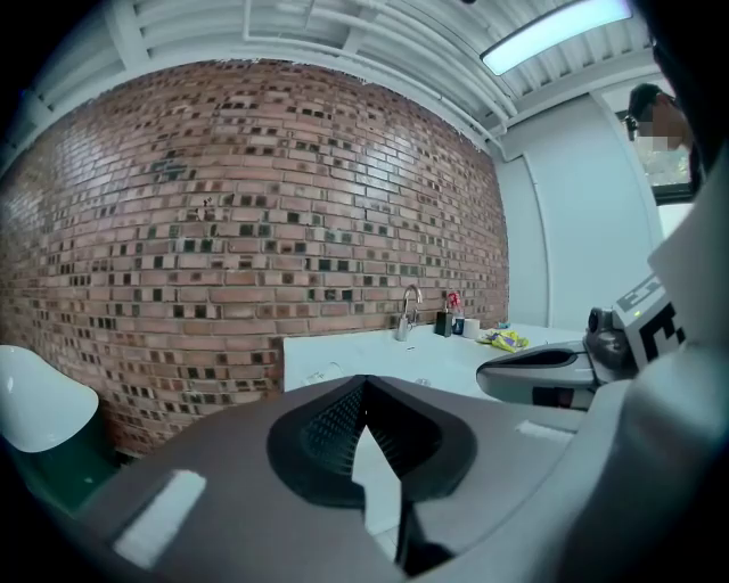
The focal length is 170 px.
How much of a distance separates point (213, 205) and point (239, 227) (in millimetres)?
148

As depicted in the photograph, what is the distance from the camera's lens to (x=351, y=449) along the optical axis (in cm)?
7.8

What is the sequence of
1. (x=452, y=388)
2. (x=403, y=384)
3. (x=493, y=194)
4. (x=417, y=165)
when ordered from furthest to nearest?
1. (x=493, y=194)
2. (x=417, y=165)
3. (x=452, y=388)
4. (x=403, y=384)

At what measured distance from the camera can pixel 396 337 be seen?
773 mm

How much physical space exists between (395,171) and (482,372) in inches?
39.72

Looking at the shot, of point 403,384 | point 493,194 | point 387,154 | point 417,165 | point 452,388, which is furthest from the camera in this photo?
point 493,194

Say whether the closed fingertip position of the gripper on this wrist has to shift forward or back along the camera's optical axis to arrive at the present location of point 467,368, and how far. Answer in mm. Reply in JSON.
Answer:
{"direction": "forward", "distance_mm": 389}

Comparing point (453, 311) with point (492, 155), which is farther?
point (492, 155)

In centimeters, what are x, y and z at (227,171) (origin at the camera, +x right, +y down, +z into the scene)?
(-55.1, -48.3, 49.8)

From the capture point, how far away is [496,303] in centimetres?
128.0

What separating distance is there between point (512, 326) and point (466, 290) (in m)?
0.523

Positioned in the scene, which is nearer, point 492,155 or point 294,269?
point 294,269

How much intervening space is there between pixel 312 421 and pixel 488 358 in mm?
734

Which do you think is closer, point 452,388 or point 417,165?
point 452,388

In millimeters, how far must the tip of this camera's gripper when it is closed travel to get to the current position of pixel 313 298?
595

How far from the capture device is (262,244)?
1.902 feet

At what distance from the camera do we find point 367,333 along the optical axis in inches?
29.93

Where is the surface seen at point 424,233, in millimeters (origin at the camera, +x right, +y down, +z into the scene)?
(335, -319, 903)

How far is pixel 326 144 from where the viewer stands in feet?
2.175

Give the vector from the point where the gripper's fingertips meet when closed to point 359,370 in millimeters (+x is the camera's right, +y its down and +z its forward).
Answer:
(-23, 201, 409)

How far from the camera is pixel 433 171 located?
94.9cm

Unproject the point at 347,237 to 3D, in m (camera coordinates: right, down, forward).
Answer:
(-0.070, -0.232, 0.721)

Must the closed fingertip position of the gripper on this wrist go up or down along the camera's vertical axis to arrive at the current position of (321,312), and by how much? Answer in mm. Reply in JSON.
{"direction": "down", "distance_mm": 34}

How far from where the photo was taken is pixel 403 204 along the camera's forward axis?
33.18 inches

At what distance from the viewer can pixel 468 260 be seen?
1.085m

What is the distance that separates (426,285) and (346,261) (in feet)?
1.537

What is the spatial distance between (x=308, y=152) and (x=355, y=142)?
268 millimetres
